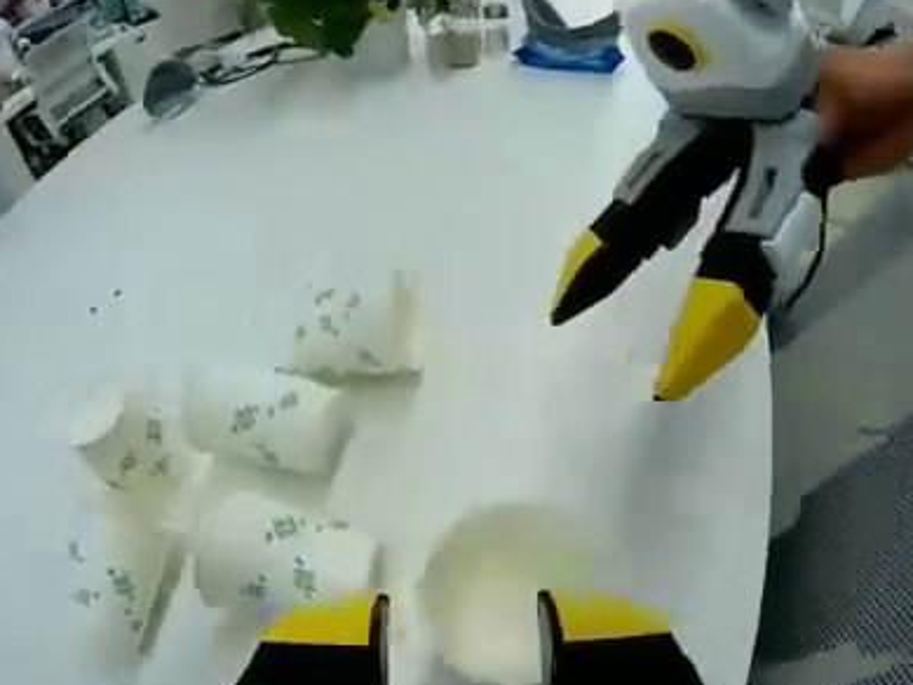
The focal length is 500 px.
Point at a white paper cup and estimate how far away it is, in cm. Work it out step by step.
Pixel: (353, 334)
Endpoints: (350, 290), (356, 374)
Size in pixels = √((356 - 350)² + (374 - 290)²) = 84 px
Real size ≈ 5.3 cm
Distance from the camera = focal length · real size / size in pixels = 500 · 5.3 / 84 = 31.5 cm
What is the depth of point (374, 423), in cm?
32.0
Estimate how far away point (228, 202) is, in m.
0.500
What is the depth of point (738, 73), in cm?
14.9
